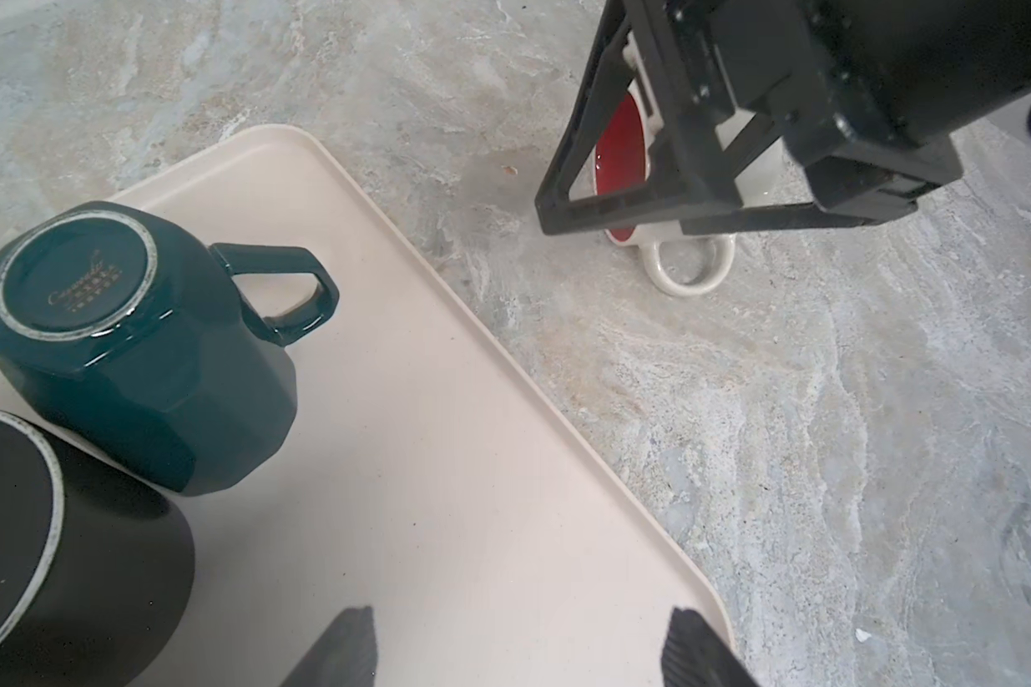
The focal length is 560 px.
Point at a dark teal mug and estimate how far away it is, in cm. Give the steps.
Pixel: (123, 332)
Edge pixels: (103, 450), (185, 230)
Size in the image = √((185 - 103)² + (450 - 230)²) = 235 px
Physical size ≈ 7.6 cm
Distance = focal length · physical size / size in the image = 560 · 7.6 / 235 = 18.1 cm
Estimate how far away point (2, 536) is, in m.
0.156
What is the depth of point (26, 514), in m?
0.158
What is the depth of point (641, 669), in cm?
23.9
